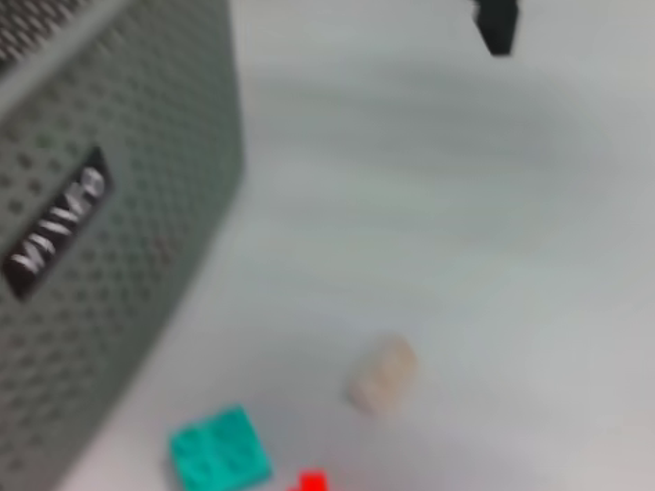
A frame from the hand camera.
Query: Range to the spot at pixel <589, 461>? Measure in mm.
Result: Estimated at 317 millimeters.
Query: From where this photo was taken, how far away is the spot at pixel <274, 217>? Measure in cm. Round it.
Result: Its depth is about 42 centimeters.
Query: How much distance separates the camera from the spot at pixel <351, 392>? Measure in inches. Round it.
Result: Approximately 14 inches.
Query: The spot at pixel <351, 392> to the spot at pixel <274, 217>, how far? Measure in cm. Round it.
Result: roughly 11 centimeters
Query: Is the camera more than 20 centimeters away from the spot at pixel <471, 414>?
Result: Yes.
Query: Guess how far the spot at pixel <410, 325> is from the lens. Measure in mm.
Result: Depth: 369 millimeters.
